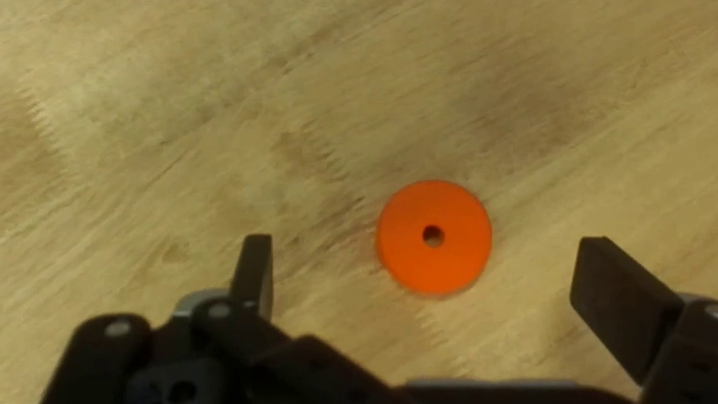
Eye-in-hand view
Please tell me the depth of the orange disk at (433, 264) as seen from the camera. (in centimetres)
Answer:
18.8 centimetres
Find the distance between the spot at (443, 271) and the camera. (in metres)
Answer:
0.188 metres
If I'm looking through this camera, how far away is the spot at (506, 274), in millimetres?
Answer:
197 millimetres
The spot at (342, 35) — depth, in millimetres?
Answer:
205 millimetres
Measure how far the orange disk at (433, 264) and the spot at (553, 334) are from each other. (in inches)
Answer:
1.9 inches
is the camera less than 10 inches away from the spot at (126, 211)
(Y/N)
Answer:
Y
